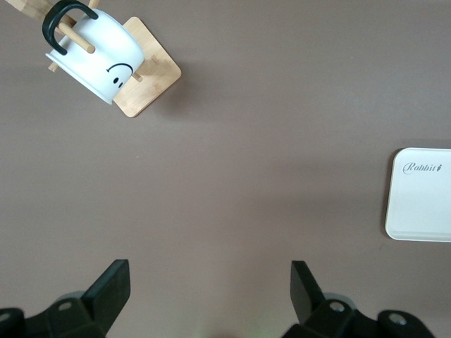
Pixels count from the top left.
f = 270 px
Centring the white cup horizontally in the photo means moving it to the right.
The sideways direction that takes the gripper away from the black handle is right.
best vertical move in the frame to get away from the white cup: down
